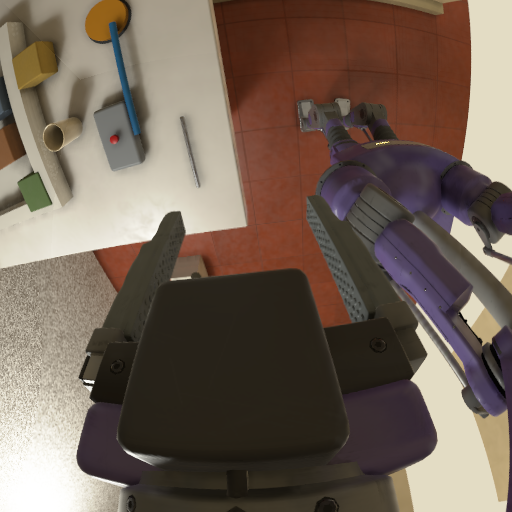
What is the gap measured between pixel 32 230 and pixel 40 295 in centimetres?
80.5

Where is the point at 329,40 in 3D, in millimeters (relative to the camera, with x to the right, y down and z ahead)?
(370, -1084, 959)

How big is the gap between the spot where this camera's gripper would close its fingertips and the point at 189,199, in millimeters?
432

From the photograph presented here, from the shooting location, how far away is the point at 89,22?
27.9 cm

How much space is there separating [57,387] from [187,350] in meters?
1.70

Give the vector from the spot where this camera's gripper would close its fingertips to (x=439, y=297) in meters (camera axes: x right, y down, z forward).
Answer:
(0.258, 0.084, 0.125)

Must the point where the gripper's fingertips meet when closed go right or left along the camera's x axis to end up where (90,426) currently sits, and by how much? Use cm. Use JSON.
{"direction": "left", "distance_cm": 3.1}

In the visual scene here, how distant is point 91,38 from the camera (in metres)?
0.30

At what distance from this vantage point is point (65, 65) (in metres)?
0.33

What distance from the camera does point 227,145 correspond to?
489mm

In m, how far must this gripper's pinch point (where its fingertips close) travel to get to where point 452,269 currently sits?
0.32

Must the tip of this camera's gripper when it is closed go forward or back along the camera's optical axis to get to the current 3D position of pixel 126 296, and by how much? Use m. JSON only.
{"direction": "back", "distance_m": 0.070}

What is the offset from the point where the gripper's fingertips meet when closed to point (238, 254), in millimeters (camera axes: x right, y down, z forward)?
(-113, 17, 1632)

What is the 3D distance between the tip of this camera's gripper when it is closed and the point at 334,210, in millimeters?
389

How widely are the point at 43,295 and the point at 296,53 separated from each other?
187.4 cm

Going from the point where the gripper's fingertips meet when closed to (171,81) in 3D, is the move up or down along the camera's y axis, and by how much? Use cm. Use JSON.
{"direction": "up", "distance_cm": 30.3}

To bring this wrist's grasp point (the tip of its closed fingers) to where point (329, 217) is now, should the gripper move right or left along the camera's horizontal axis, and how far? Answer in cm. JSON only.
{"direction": "right", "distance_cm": 4.6}

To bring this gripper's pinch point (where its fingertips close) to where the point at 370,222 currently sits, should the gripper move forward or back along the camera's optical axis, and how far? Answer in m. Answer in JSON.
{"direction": "forward", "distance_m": 0.246}

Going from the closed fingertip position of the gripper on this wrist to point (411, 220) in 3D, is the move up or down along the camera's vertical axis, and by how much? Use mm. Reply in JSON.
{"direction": "up", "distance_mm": 35}

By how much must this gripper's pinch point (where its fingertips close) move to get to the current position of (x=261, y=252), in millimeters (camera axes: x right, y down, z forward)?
(45, 3, 1628)
